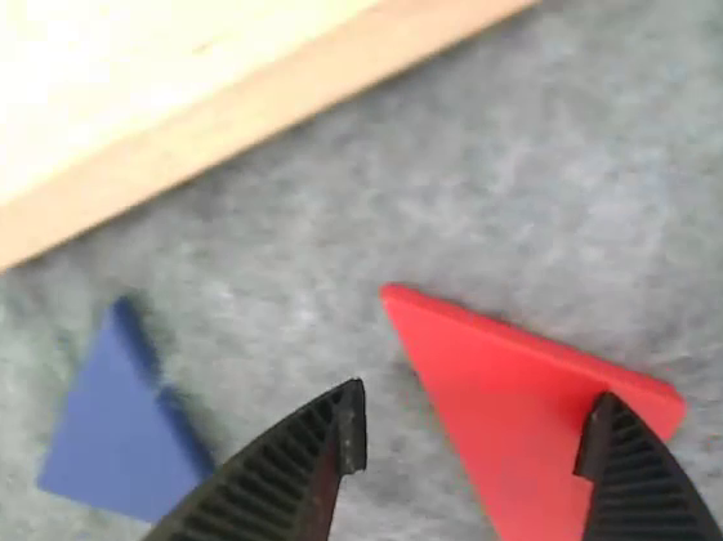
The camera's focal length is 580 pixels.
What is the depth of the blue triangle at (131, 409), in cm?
13.0
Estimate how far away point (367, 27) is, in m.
0.096
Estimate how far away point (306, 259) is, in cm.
12.4
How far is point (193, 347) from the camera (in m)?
0.134
